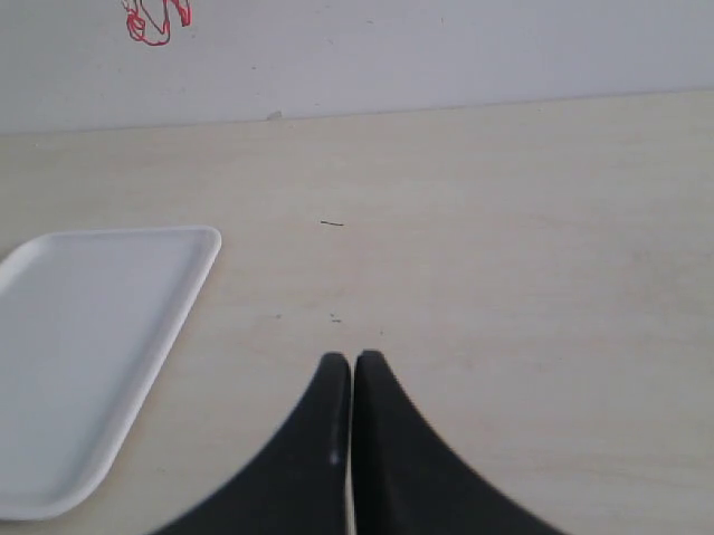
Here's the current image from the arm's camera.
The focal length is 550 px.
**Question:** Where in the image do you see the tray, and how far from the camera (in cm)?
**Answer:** (196, 269), 45.1 cm

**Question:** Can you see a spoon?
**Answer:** No

